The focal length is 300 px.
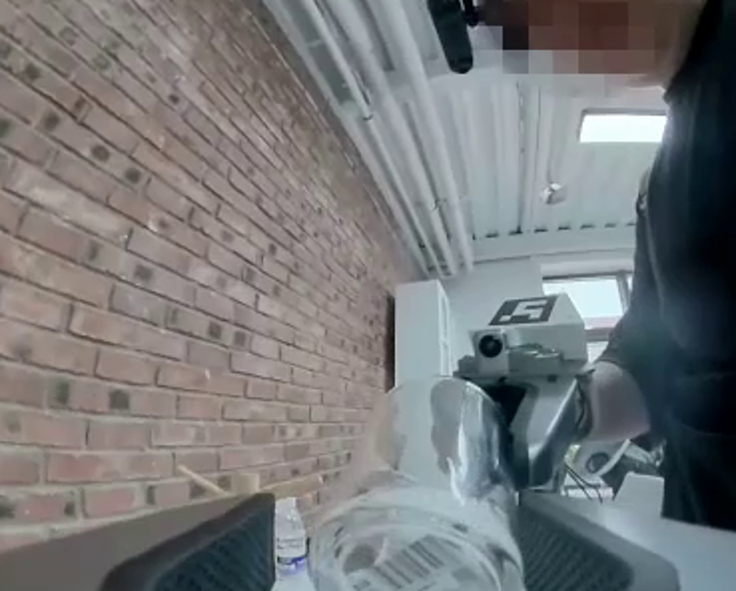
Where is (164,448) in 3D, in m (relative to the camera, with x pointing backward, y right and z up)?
(-0.492, -0.409, -0.280)

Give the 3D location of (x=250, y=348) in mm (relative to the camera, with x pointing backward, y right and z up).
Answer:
(-773, -313, -132)

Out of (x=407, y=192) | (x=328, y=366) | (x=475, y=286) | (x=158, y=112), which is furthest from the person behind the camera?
(x=475, y=286)

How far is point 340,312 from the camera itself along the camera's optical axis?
1267mm

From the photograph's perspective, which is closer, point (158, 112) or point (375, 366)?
point (158, 112)

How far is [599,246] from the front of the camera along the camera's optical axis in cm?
265.4

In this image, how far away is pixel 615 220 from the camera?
2585 millimetres

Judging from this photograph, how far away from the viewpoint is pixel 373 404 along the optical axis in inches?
57.20

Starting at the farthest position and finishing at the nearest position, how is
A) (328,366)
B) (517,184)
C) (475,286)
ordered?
(475,286) > (517,184) > (328,366)

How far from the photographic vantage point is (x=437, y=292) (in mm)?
1712

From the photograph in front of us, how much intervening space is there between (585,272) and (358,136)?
2787 millimetres

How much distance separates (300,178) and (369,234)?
65.8 centimetres

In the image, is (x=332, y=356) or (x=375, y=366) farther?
(x=375, y=366)

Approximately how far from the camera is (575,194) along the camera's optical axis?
2380 millimetres

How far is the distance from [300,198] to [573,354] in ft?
3.52

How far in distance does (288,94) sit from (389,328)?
1.31m

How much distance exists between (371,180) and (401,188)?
20.4 centimetres

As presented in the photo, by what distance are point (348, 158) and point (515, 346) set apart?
1.57 metres

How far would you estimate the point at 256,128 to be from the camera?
904 millimetres

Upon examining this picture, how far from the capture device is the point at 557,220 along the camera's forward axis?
273.4 cm

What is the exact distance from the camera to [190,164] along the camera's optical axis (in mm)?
667

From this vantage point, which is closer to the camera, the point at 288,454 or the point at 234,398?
the point at 234,398

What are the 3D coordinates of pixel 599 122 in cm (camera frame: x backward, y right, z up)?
(-127.8, 117.4, 97.4)
